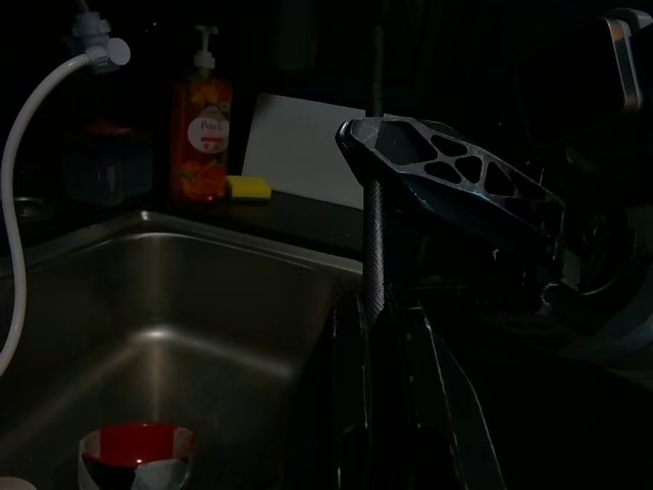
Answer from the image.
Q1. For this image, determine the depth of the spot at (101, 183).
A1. 0.584 m

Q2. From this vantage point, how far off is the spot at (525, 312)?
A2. 0.126 m

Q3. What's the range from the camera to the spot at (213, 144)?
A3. 0.658 m

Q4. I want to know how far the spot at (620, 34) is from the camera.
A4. 0.131 m

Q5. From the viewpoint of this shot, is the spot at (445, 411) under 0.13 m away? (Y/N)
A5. Y

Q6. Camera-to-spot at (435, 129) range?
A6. 0.125 m

